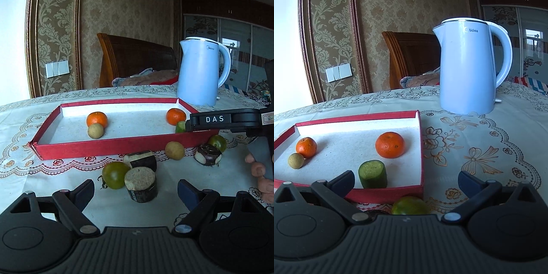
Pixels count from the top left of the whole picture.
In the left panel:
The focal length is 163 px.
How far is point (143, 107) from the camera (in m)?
0.414
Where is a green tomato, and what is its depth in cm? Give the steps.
Position in the image: (115, 175)
Edge pixels: (109, 187), (119, 161)
Size in pixels = √((119 - 109)² + (187 - 161)²) = 28 px
Physical size ≈ 3.3 cm
Depth = focal length × physical size / size in pixels = 163 × 3.3 / 28 = 19.2 cm
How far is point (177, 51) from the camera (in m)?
2.729
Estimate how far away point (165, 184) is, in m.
0.202
